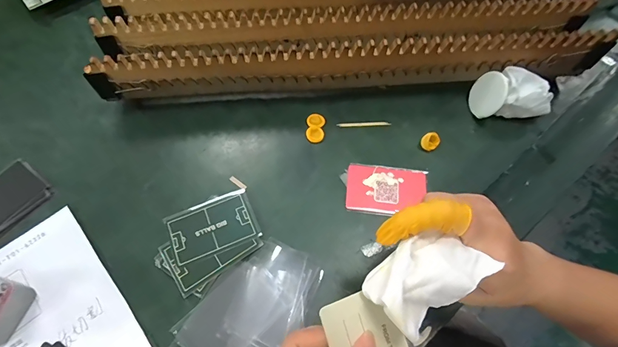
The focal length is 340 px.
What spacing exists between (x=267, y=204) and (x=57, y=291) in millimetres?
216

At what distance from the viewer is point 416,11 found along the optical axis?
0.398m

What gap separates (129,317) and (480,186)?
387 millimetres

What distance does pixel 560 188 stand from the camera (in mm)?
409

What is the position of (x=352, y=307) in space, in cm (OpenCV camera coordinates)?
(2.9, 9.1, 23.0)

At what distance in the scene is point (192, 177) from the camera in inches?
14.97

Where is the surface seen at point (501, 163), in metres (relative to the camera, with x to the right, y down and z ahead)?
(0.225, -0.012, 0.404)

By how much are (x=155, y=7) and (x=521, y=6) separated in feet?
1.429

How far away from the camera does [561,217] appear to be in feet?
3.822

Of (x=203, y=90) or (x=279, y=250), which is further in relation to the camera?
(x=203, y=90)

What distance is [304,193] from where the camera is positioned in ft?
1.216

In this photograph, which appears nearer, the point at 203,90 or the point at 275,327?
the point at 275,327

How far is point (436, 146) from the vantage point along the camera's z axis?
0.398 meters

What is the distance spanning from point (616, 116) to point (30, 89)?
2.454 ft

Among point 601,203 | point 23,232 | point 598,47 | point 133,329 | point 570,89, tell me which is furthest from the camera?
point 601,203

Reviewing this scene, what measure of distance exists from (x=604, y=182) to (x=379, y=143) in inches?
50.37

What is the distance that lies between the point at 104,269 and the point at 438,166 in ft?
1.211

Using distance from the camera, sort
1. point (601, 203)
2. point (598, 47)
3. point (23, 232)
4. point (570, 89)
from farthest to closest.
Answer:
point (601, 203), point (570, 89), point (598, 47), point (23, 232)

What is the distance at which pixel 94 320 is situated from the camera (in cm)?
31.1

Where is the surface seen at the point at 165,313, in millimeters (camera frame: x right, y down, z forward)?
(-133, 130, 312)

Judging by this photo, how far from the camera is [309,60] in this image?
37.4 centimetres

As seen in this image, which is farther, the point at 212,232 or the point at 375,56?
the point at 375,56

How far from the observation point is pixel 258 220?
0.351 m
